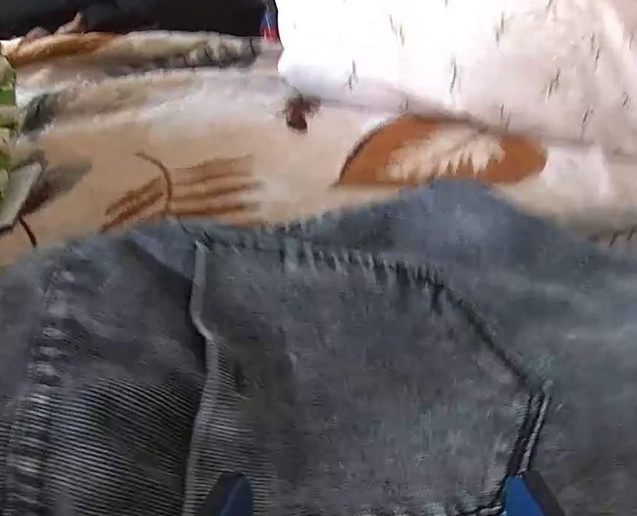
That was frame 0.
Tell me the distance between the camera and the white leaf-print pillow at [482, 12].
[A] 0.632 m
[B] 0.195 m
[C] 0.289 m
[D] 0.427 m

C

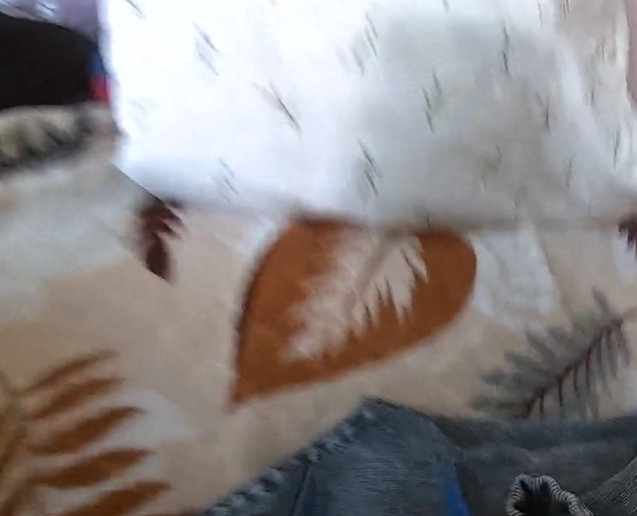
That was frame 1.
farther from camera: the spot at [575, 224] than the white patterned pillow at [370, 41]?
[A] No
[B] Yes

B

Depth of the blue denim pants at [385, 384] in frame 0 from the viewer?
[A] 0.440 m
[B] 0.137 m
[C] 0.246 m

B

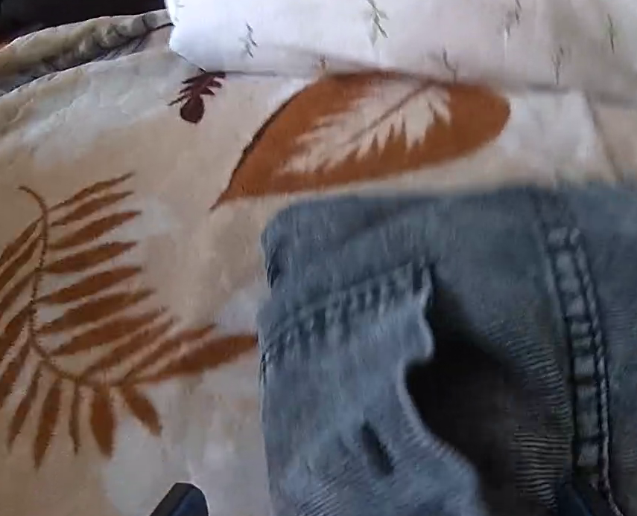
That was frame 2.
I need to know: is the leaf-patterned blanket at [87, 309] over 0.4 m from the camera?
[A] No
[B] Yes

A

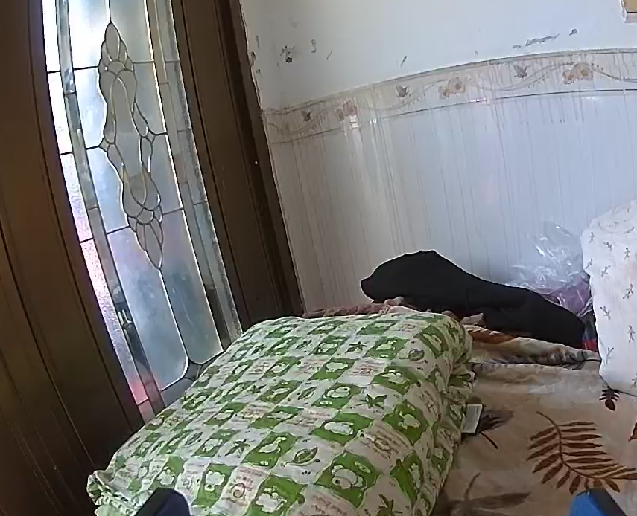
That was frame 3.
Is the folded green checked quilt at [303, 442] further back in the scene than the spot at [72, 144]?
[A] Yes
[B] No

B

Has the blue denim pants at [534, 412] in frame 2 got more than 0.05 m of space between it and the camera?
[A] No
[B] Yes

B

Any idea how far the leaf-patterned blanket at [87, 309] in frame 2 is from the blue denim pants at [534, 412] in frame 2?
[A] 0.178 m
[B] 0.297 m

A

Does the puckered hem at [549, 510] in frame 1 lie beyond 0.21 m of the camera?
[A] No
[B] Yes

A

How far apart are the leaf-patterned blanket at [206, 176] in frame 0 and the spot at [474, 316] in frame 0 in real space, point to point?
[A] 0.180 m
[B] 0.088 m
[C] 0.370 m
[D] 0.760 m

A

